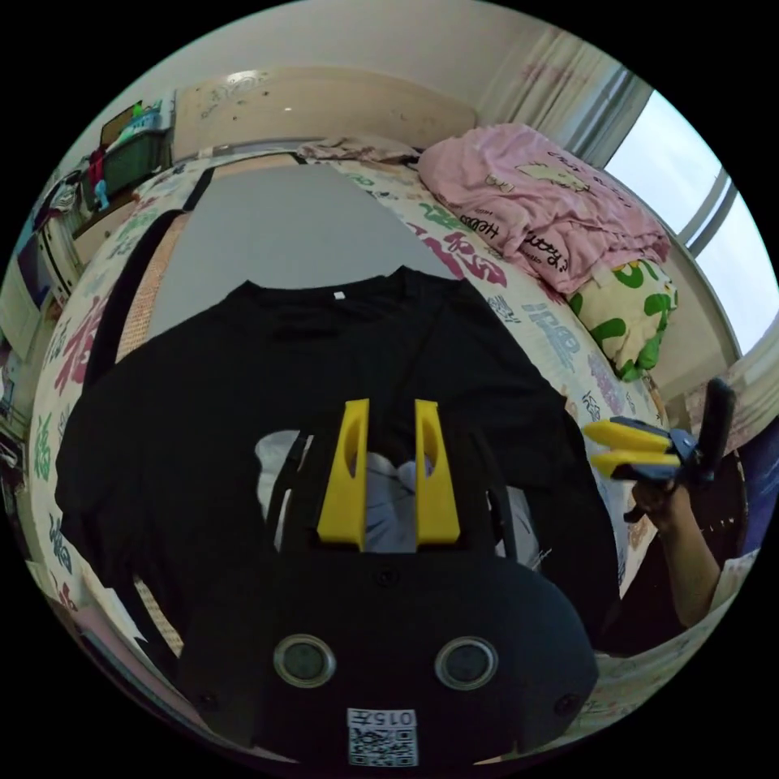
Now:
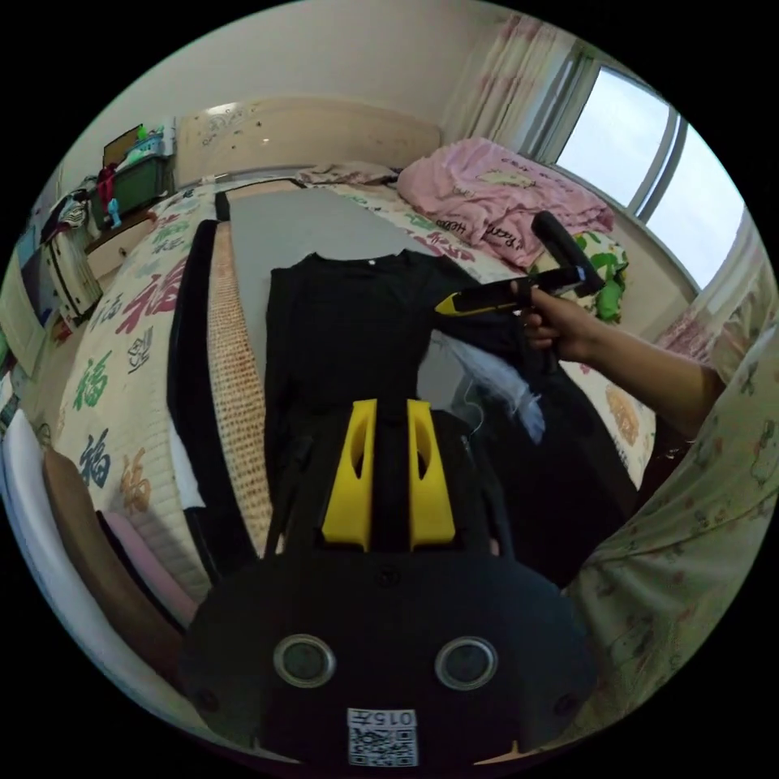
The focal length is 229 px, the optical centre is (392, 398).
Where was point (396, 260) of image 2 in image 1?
[384, 288]
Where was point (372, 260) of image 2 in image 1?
[341, 290]
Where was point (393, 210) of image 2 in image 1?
[405, 197]
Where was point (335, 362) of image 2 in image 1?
[239, 532]
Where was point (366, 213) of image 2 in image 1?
[367, 201]
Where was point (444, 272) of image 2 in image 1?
[459, 311]
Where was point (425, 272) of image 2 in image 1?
[427, 314]
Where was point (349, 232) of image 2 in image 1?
[328, 231]
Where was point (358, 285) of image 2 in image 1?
[300, 352]
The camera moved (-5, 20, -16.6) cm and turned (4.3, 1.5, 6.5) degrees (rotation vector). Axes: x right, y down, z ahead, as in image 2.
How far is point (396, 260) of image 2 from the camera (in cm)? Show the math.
Match in image 1: (384, 288)
Lens distortion: too large to triangulate
Estimated depth ≈ 50.7 cm
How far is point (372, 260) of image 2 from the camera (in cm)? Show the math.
Match in image 1: (341, 290)
Lens distortion: too large to triangulate
Estimated depth ≈ 48.0 cm
